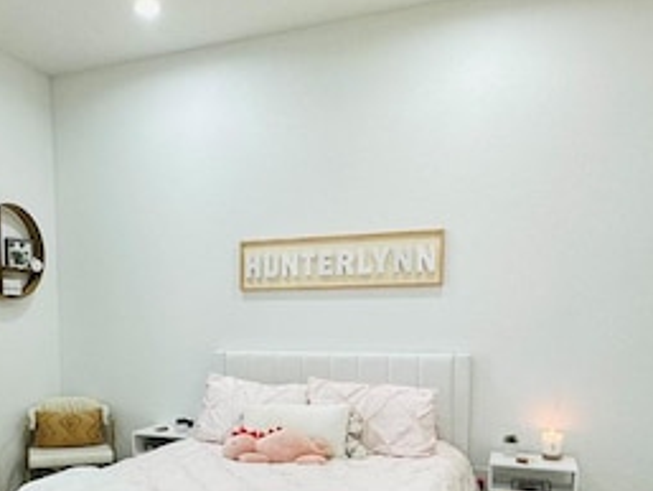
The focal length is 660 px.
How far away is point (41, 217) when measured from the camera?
4.49 meters

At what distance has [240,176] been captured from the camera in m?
4.32

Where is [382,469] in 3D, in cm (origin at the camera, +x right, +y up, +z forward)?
(25, -105, 299)

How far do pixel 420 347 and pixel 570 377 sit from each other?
798 millimetres

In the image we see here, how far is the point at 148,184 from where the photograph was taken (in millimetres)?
4486

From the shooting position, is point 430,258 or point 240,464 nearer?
point 240,464

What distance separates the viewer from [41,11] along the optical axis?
3.87m

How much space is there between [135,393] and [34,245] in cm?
122

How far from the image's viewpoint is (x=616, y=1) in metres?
3.89

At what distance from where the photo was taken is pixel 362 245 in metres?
4.04

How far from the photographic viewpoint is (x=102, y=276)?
4.51 meters

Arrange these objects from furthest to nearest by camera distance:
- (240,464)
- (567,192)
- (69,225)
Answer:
(69,225) > (567,192) > (240,464)

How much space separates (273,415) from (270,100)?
201cm

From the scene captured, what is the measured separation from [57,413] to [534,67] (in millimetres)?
3465

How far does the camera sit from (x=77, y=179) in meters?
4.64

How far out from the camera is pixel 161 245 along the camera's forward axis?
4.41 metres

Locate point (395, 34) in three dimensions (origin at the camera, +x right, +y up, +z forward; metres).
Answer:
(0.34, 1.14, 4.16)

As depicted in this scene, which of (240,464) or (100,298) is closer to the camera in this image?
(240,464)

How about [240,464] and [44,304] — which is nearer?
[240,464]

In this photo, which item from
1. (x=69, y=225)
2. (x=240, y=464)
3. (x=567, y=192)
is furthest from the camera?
(x=69, y=225)

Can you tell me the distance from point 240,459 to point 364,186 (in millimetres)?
1801

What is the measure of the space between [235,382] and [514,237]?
5.78ft

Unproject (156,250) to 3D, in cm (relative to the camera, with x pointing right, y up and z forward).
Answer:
(-118, -5, 442)
